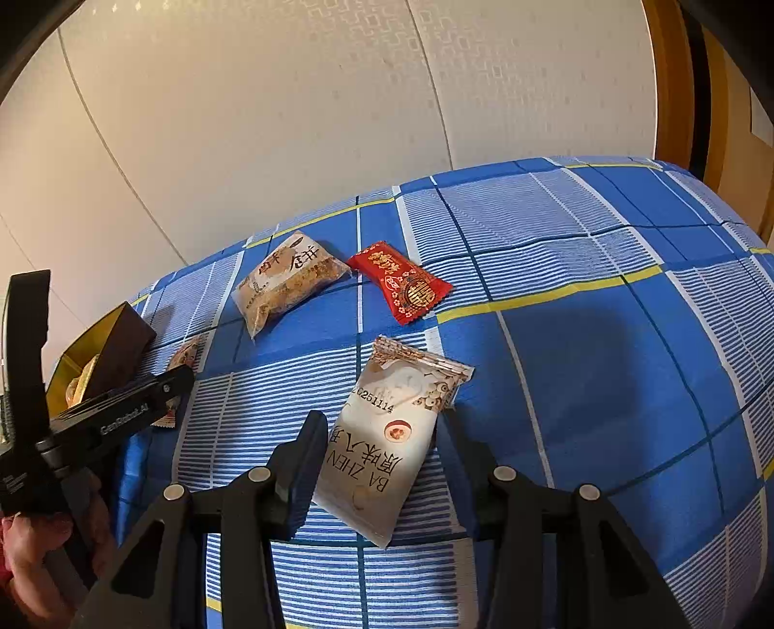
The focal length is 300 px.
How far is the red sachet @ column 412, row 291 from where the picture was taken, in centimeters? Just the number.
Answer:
16.5
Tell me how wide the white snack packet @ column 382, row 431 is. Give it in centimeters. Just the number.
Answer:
4.0
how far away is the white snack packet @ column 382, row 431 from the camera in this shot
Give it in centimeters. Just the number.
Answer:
11.7
